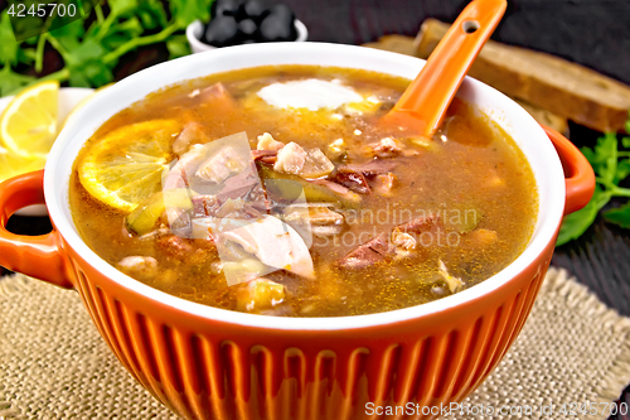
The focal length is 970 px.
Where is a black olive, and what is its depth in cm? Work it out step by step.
Location: (279, 28)
Endpoints: (261, 27), (295, 29)
Size in pixels = √((295 − 261)² + (29 − 27)²) = 34 px
Real size ≈ 1.7 cm
Depth = focal length × real size ÷ size in pixels = 970 × 1.7 ÷ 34 = 48.5 cm
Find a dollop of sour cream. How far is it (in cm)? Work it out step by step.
Location: (308, 95)
Endpoints: (258, 93), (362, 96)
Size in pixels = √((362 − 258)² + (96 − 93)²) = 104 px
Real size ≈ 3.6 cm
Depth = focal length × real size ÷ size in pixels = 970 × 3.6 ÷ 104 = 33.6 cm
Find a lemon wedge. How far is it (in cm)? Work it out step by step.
Location: (129, 163)
Endpoints: (90, 193), (179, 124)
Size in pixels = √((179 − 90)² + (193 − 124)²) = 113 px
Real size ≈ 3.5 cm
Depth = focal length × real size ÷ size in pixels = 970 × 3.5 ÷ 113 = 30.0 cm
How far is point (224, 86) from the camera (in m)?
0.340
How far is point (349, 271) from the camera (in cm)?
26.9
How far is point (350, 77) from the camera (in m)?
0.351
